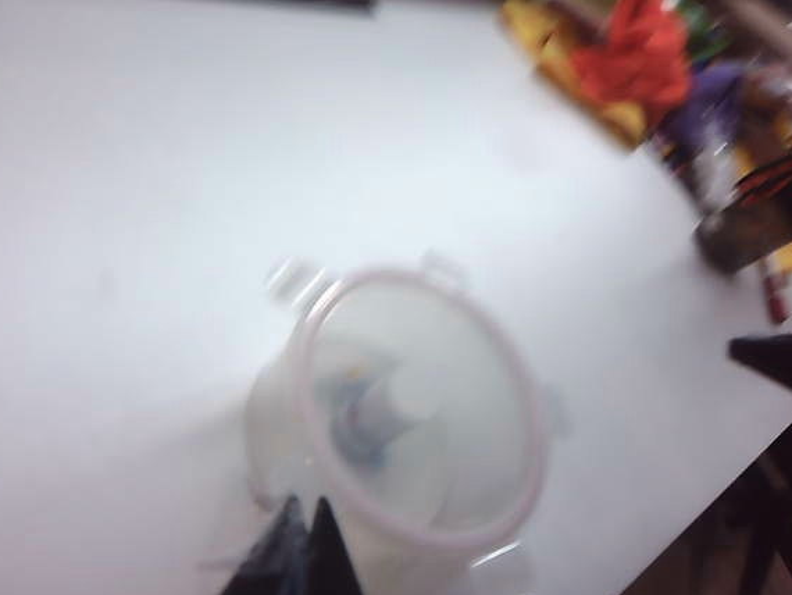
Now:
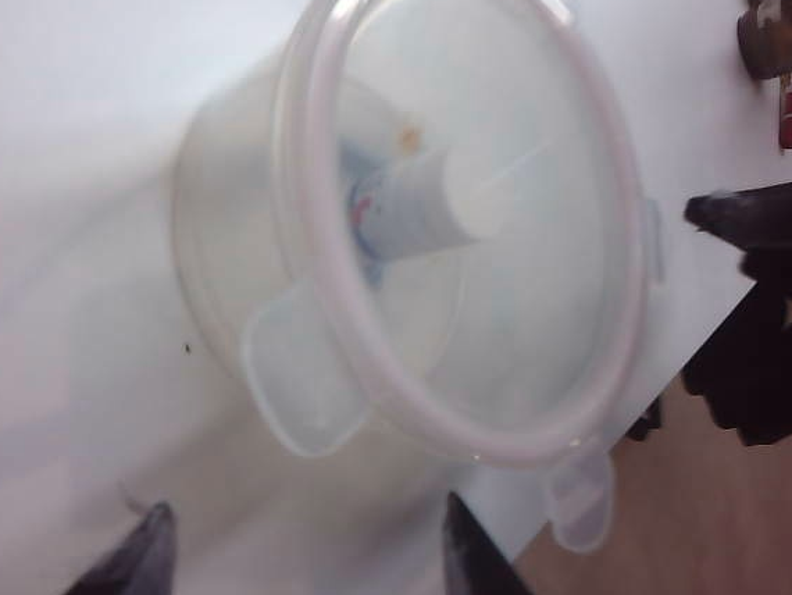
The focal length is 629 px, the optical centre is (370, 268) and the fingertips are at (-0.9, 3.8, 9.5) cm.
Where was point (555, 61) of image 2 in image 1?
[455, 313]
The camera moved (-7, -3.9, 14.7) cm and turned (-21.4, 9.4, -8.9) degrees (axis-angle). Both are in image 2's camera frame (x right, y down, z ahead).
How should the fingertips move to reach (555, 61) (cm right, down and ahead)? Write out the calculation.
Match in image 1: (455, 313)
Lens distortion: small
With the camera's turn undone = (455, 313) rotated by (21.4, -9.4, 8.9) degrees = (363, 78)
Parallax in x = 363 - 555 = -192 px
Pixels from centre = 363 - 370 = -7 px
Depth = (focal length × move right - pixels from centre × move ahead) / parallax = (629 × (-7) - (-7) × 14.7) / (-192) = (-4403 - (-102.9)) / (-192) = -4300.1 / (-192) = 22.4 cm
Right of the camera = (x - centre x) × depth / focal length = (555 - 370) × 22.4 / 629 = 6.6 cm
Down from the camera = (y - centre y) × depth / focal length = (61 - 268) × 22.4 / 629 = -7.4 cm
From the fingertips = (right, down, depth) - fingertips = (6.6, -7.4, 22.4) - (-0.9, 3.8, 9.5) = (7.5, -11.2, 12.9) cm
Between the fingers? no
